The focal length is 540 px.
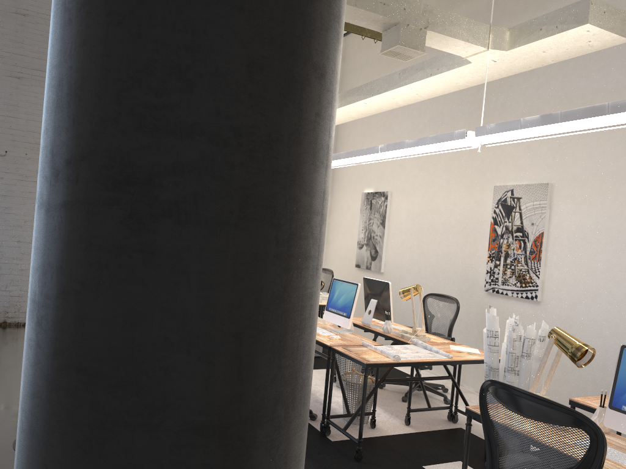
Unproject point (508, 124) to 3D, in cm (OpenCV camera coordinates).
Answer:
(136, -83, 377)

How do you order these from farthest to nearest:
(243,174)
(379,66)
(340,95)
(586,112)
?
(379,66) → (340,95) → (586,112) → (243,174)

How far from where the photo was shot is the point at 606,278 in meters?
4.82

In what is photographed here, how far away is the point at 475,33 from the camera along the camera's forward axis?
3960 millimetres

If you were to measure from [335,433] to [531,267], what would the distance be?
2642 millimetres

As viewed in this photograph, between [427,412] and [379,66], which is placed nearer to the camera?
[427,412]

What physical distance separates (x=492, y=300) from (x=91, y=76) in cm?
576

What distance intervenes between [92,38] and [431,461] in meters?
3.96

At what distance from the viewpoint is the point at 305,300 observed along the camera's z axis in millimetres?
932

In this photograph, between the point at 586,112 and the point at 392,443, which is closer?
the point at 586,112

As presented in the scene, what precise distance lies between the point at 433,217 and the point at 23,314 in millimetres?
5712

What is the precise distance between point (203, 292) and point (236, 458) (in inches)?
10.5

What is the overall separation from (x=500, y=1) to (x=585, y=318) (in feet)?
12.1

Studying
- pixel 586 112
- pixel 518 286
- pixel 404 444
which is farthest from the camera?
pixel 518 286

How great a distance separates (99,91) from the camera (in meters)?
0.79

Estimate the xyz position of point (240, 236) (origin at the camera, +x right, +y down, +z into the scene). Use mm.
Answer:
(-109, -9, 817)

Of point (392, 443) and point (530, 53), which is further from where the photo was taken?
point (392, 443)

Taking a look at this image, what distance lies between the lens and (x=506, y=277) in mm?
5783

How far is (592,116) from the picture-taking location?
320 centimetres

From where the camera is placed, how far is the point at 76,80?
2.67 ft

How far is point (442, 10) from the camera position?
150 inches

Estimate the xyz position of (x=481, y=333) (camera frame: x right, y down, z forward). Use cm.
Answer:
(190, 103, 611)

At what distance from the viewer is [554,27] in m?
3.66
